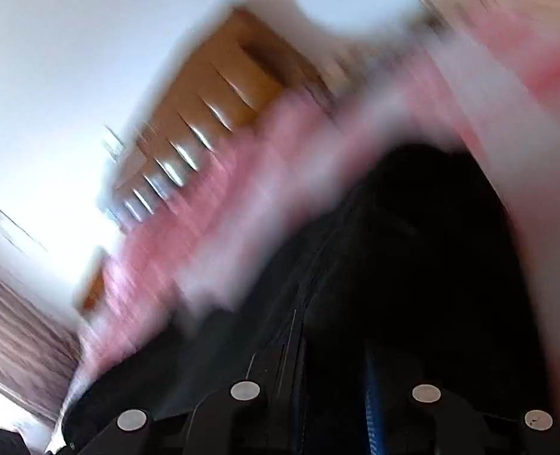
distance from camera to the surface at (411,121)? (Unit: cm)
About 33 cm from the camera.
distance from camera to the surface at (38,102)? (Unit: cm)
About 211 cm from the camera.
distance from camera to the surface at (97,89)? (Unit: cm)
About 198 cm from the camera.
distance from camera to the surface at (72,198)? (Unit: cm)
About 265 cm from the camera.
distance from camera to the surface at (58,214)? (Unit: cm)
About 283 cm from the camera.
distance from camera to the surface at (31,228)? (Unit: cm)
About 306 cm from the camera.
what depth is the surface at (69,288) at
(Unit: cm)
The surface at (69,288) sits about 361 cm away.
